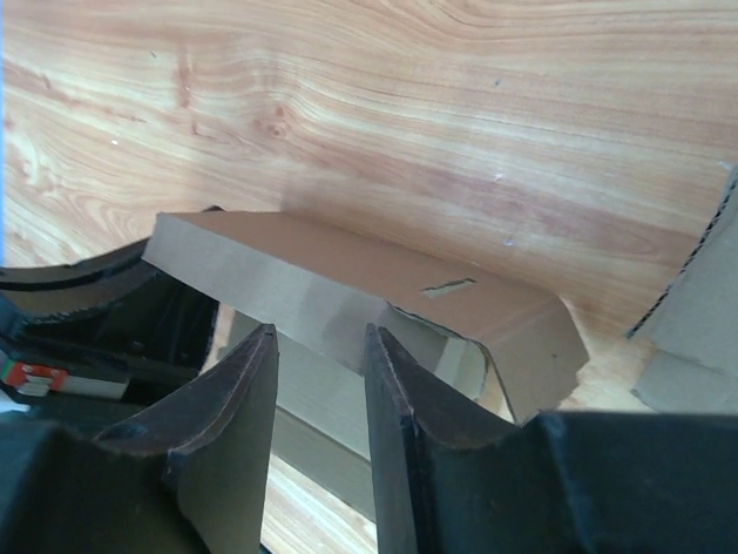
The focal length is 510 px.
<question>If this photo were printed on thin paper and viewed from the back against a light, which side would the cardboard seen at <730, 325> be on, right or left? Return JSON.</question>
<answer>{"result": "left"}</answer>
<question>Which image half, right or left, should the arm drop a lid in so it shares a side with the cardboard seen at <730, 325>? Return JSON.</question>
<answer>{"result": "right"}</answer>
